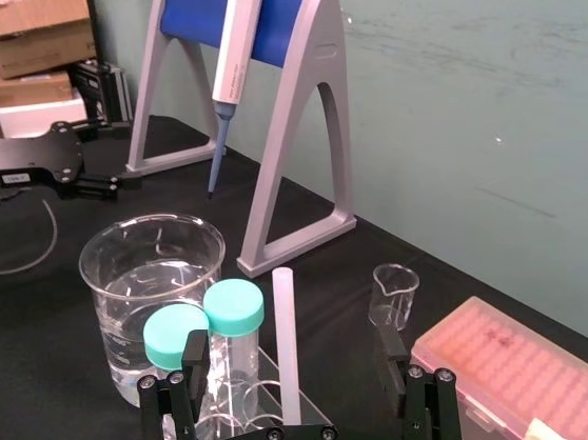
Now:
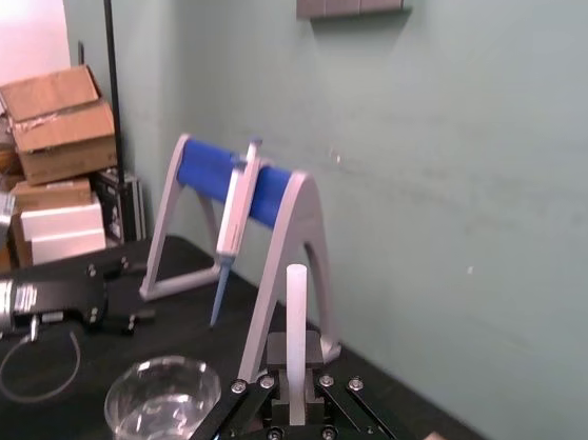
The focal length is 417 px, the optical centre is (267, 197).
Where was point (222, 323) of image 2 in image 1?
[222, 196]
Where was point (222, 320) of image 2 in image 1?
[222, 192]
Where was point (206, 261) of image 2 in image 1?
[199, 140]
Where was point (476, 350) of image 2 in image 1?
[496, 227]
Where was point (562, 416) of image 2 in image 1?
[583, 289]
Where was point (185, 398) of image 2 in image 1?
[183, 264]
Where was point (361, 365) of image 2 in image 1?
[381, 236]
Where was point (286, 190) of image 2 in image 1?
[301, 6]
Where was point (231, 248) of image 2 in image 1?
[230, 97]
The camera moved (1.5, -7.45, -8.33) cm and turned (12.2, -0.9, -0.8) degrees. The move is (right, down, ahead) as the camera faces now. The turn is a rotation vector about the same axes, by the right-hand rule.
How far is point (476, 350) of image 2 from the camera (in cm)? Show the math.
In image 1: (496, 227)
Lens distortion: small
Corrected for the turn = (496, 227) rotated by (-12.2, 0.9, 0.8) degrees = (513, 323)
Shift in x = 513 - 476 = 37 px
Pixels from centre = 513 - 267 = 246 px
Depth = (focal length * move right - pixels from centre * move ahead) / shift = (417 * 1.5 - 246 * (-8.33)) / 37 = (625.5 - (-2049.18)) / 37 = 2674.68 / 37 = 72.3 cm
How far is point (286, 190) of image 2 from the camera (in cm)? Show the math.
In image 1: (301, 6)
Lens distortion: small
Corrected for the turn = (301, 6) rotated by (-12.2, 0.9, 0.8) degrees = (307, 106)
Shift in y = 106 - 190 = -84 px
Pixels from centre = 106 - 197 = -91 px
Depth = (focal length * move down - pixels from centre * move ahead) / shift = (417 * (-7.45) - (-91) * (-8.33)) / (-84) = (-3106.65 - 758.03) / (-84) = -3864.68 / (-84) = 46.0 cm
